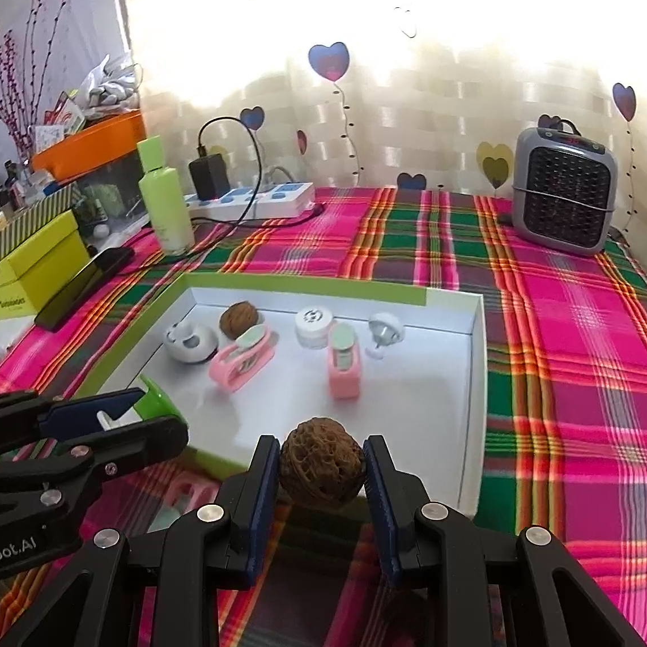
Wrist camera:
Ignore everything else; how wide is the brown walnut located at (322, 470)? Roughly is fine. Spell it out.
Answer:
One inch.
Compute the depth of the plaid cloth located at (575, 375) in camera coordinates. Roughly is fine. Spell it out.
Answer:
Seven inches.
How far would I have to move to get from the brown walnut located at (322, 470) to the grey heater located at (564, 197) in a straight line? Roughly is fine. Spell it out.
Answer:
Fourteen inches.
the brown walnut located at (322, 470) vs the green bottle located at (165, 203), which is further away
Answer:
The green bottle.
how far apart the green bottle located at (165, 203) and the plaid cloth located at (575, 375)
Roughly is fine. Spell it out.
Answer:
Seventeen inches.
which of the power strip located at (252, 200) and the grey heater located at (564, 197) does the camera see from farther away
Answer:
The power strip.
